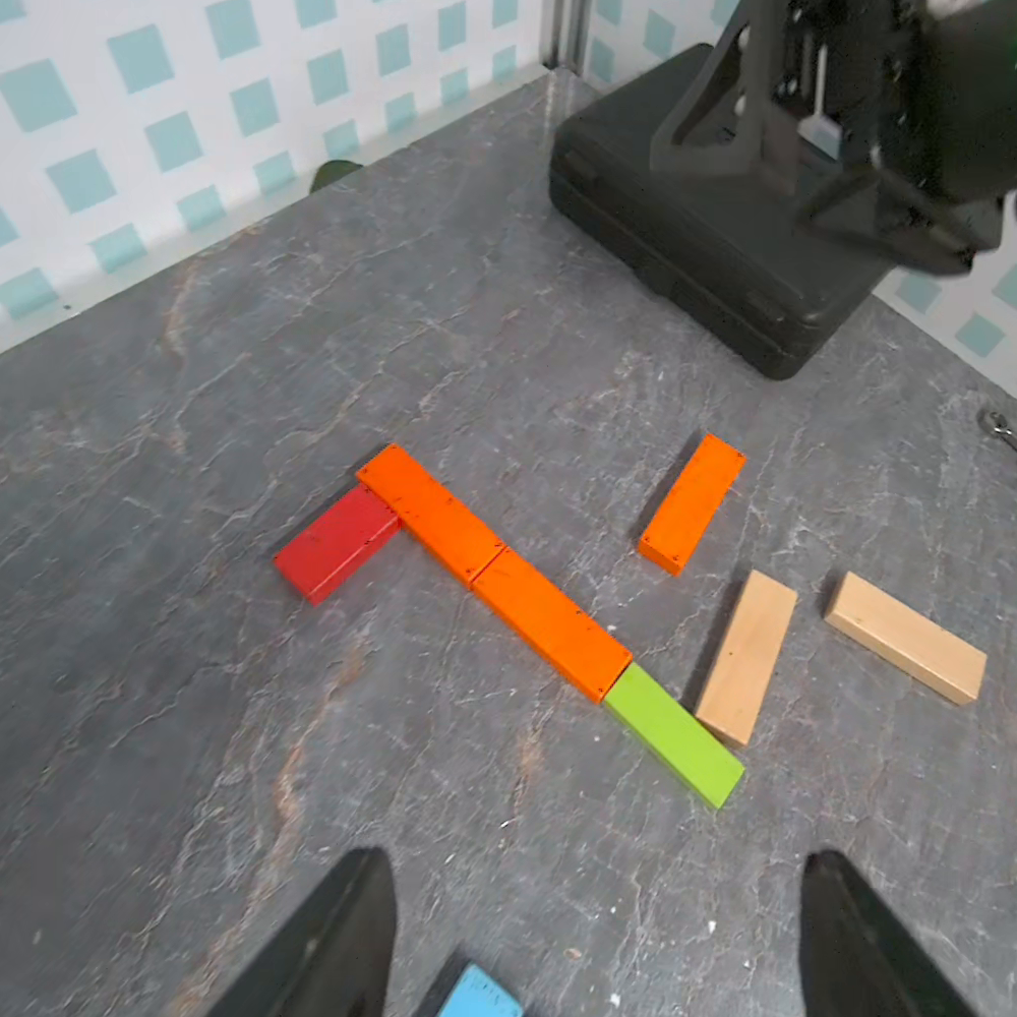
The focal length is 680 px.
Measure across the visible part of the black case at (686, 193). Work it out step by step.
Real span ≈ 23.6 cm
Endpoints: (607, 95), (815, 351)
Span in the image = √((815 − 607)² + (351 − 95)²) = 330 px
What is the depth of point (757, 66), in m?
0.226
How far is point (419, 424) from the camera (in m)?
0.419
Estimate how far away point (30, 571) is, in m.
0.342
